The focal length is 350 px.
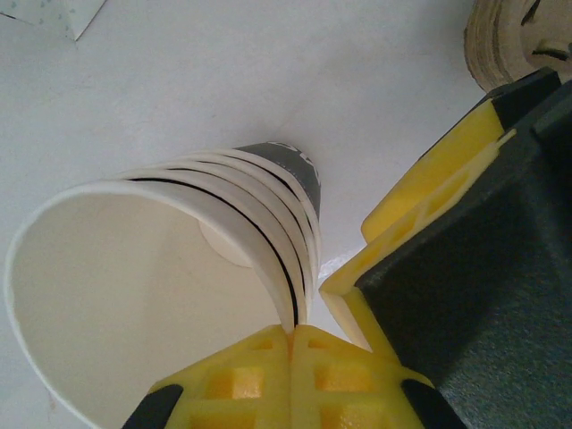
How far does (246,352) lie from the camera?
2.99 inches

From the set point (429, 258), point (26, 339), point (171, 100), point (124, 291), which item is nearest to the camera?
point (429, 258)

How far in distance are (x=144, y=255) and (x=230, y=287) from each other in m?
0.044

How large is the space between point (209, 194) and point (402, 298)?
55 mm

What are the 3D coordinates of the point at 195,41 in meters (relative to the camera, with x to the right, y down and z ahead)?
(-0.062, -0.117, 0.237)

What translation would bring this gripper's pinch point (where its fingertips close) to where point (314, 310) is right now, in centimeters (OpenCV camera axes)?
(2.1, 4.5, 19.7)

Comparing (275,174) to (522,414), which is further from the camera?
(275,174)

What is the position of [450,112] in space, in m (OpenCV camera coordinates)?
(0.114, -0.071, 0.243)

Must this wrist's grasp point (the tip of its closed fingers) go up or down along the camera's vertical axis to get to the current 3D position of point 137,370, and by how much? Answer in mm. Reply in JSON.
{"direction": "down", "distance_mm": 21}

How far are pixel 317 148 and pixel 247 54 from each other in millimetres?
81

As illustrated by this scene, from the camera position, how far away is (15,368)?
322 millimetres

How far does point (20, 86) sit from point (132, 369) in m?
0.238

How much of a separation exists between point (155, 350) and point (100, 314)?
1.00 inches

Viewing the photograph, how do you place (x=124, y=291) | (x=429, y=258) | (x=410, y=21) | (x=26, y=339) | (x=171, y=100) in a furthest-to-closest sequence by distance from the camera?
(x=171, y=100) → (x=410, y=21) → (x=124, y=291) → (x=26, y=339) → (x=429, y=258)

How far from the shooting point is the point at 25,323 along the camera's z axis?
0.099 meters

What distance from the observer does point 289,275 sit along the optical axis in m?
0.099

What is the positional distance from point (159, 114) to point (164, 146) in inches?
0.88

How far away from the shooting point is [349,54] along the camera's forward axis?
0.236 meters

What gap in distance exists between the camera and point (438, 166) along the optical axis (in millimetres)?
116

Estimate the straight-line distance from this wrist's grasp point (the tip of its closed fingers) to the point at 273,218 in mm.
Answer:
37

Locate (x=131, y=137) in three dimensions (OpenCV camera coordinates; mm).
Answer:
(-114, -57, 257)

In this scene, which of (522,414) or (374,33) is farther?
(374,33)

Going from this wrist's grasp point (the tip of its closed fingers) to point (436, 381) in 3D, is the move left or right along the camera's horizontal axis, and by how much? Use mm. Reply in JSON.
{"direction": "right", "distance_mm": 27}

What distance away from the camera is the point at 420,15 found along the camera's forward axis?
0.744 feet

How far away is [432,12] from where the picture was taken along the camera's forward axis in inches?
8.90

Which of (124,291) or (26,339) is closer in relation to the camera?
(26,339)

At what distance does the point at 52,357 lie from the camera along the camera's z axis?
105 millimetres
